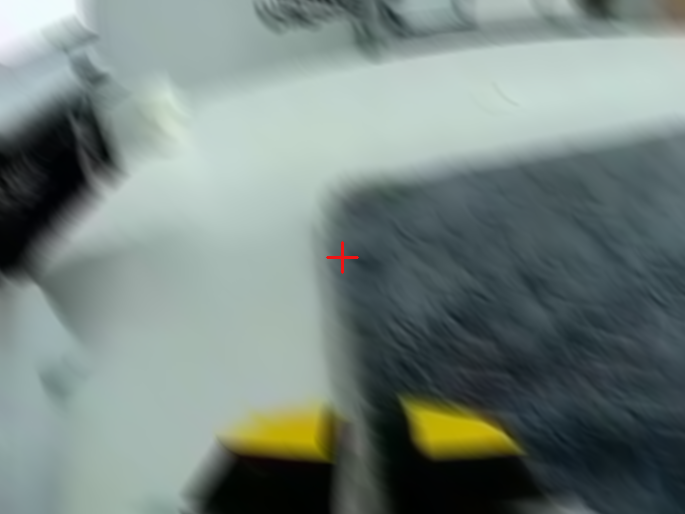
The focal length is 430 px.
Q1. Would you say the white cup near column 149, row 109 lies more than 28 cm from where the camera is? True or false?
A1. True

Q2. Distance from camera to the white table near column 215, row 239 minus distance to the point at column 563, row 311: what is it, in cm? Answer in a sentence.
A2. The white table near column 215, row 239 sits deeper in the scene than the point at column 563, row 311, by 11.9 cm.

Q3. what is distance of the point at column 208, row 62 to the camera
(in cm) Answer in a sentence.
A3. Looking through the camera, the point at column 208, row 62 is about 236.4 cm away.

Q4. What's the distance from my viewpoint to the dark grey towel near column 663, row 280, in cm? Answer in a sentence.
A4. The dark grey towel near column 663, row 280 sits 14.5 cm from the camera.

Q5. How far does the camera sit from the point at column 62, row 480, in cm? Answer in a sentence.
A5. From the look of it, the point at column 62, row 480 is 12.3 cm from the camera.

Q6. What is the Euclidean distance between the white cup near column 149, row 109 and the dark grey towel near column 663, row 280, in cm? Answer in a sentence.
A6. The Euclidean distance from the white cup near column 149, row 109 to the dark grey towel near column 663, row 280 measures 57.5 cm.

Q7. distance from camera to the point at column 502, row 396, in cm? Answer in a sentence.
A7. Relative to the camera, the point at column 502, row 396 sits at a depth of 12.5 cm.

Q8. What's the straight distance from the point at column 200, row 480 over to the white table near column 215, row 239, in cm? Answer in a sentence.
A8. The real-world distance between the point at column 200, row 480 and the white table near column 215, row 239 is approximately 17.1 cm.

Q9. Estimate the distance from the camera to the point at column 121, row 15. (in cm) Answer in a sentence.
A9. Looking through the camera, the point at column 121, row 15 is about 209.1 cm away.

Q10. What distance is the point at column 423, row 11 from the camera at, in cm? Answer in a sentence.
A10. The camera's distance to the point at column 423, row 11 comes out to 202.8 cm.

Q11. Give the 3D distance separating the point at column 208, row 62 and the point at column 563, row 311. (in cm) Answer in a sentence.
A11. In the real scene, the point at column 208, row 62 and the point at column 563, row 311 are separated by 268.1 cm, point to point.

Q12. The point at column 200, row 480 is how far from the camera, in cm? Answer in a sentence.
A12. Looking through the camera, the point at column 200, row 480 is about 12.4 cm away.

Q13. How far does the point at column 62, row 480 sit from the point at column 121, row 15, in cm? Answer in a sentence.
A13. As the crow flies, the point at column 121, row 15 to the point at column 62, row 480 is 280.3 cm.

